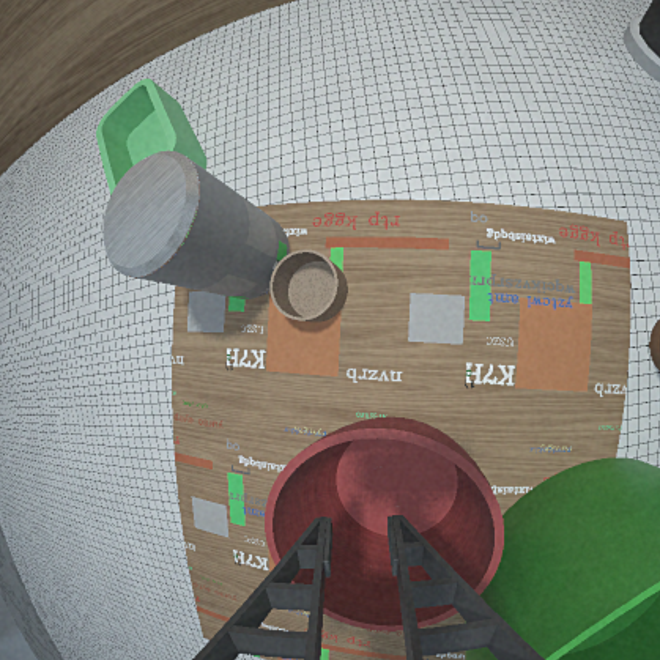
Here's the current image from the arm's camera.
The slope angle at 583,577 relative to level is 90°.
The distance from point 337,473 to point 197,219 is 18.9 centimeters.
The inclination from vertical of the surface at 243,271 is 0°.
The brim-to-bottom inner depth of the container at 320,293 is 2.7 centimeters.
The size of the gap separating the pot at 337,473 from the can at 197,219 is 10.4 centimeters.
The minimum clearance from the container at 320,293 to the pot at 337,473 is 6.9 centimeters.
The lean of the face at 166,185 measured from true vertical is 90°.
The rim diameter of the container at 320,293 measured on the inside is 4.2 centimeters.
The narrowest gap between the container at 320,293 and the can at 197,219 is 0.4 centimeters.
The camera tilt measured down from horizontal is 74°.
